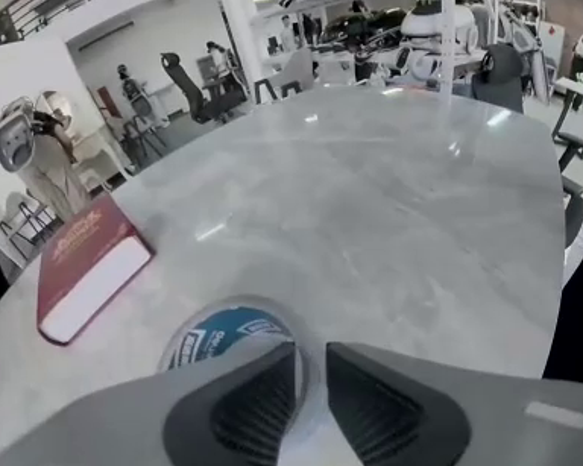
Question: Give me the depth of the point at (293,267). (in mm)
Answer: 205

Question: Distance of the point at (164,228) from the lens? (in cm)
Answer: 30.5

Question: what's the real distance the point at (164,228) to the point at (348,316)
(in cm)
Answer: 27.2

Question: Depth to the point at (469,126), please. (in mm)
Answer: 307

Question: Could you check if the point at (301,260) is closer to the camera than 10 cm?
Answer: no

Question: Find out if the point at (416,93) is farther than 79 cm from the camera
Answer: no

